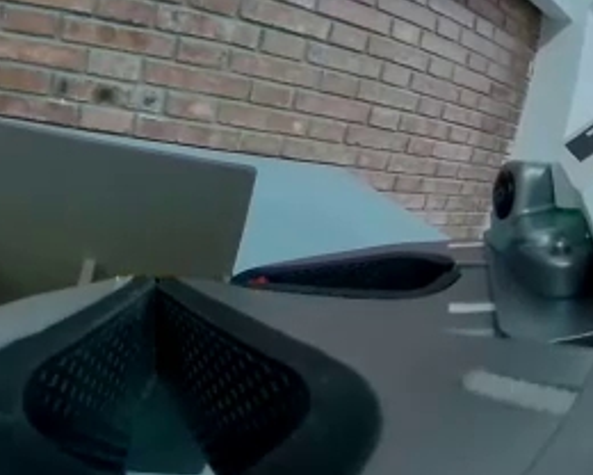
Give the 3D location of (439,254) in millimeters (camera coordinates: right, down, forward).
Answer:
(59, 9, 155)

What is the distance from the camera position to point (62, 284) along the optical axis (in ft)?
0.518

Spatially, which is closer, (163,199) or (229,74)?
(163,199)

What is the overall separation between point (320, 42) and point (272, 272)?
722 mm

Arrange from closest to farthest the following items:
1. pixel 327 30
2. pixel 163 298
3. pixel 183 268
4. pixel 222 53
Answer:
pixel 163 298, pixel 183 268, pixel 222 53, pixel 327 30

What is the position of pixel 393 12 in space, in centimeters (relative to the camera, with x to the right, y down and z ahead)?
(28.4, -52.6, 78.6)

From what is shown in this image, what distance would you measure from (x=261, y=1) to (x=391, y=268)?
662mm

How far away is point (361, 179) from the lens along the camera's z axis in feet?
3.234

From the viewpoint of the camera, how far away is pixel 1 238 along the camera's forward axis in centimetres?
13.5

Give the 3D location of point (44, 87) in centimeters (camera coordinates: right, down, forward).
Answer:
(-45.1, -25.6, 47.0)

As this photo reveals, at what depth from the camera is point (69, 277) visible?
0.158m

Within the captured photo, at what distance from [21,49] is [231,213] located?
0.583 meters

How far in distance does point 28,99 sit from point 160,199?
1.833ft

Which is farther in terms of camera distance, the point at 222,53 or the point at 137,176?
the point at 222,53

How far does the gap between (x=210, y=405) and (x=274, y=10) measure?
73.6 centimetres

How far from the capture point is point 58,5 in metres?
0.406

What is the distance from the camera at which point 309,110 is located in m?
0.793

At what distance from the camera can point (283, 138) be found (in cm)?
79.5

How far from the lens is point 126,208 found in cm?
15.7

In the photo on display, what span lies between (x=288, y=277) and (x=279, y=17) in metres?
0.675

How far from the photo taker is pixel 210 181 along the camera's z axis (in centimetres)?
17.0

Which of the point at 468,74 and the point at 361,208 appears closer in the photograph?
the point at 361,208

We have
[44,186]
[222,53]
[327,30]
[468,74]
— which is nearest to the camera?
[44,186]
